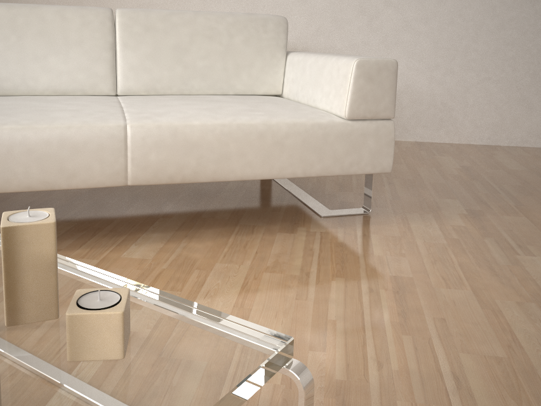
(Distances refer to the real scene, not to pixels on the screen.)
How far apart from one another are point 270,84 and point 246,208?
0.56m

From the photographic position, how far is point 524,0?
3.28 m

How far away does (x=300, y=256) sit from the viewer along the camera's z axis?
1.68m

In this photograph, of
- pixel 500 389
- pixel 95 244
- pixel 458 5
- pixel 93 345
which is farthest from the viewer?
pixel 458 5

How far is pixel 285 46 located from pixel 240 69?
23cm

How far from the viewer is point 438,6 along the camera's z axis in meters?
3.35

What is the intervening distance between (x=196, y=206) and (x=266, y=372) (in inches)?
57.1

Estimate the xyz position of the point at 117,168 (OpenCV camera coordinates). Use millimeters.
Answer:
(-445, -100, 1616)

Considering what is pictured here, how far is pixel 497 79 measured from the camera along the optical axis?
11.3 feet

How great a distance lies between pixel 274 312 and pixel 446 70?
2620mm

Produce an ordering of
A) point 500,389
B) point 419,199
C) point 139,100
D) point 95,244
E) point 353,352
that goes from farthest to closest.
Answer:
point 419,199, point 139,100, point 95,244, point 353,352, point 500,389

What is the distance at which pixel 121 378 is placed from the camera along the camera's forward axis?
2.14ft

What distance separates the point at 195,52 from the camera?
219 centimetres

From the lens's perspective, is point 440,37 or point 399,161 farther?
point 440,37

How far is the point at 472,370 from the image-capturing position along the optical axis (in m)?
1.15

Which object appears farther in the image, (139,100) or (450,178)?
(450,178)

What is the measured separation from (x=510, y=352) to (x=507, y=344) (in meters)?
0.03

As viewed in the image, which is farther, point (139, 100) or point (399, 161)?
point (399, 161)

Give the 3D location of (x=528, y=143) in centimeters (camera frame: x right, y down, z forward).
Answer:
(163, -38, 352)

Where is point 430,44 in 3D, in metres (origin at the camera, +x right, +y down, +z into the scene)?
(1.01, -1.00, 3.42)

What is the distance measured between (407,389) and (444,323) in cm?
29

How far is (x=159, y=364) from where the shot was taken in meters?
0.68

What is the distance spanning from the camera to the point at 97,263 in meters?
1.58
